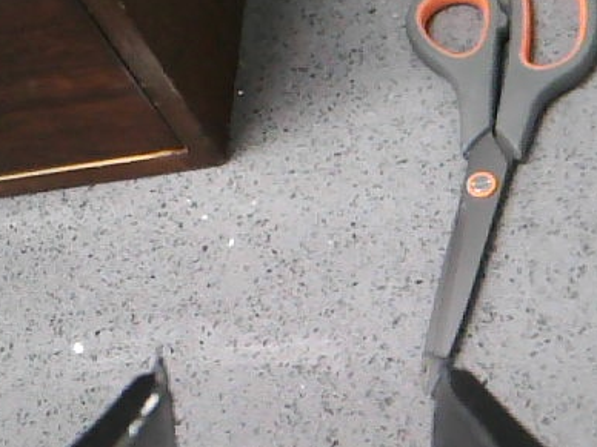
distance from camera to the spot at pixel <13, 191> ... 0.357m.
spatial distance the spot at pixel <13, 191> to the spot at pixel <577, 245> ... 0.250m.
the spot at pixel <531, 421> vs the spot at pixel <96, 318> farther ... The spot at pixel <96, 318>.
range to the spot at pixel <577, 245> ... 0.268m.
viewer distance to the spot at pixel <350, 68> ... 0.343m.
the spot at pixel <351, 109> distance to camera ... 0.330m.
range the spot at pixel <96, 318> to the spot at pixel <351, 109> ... 0.140m.
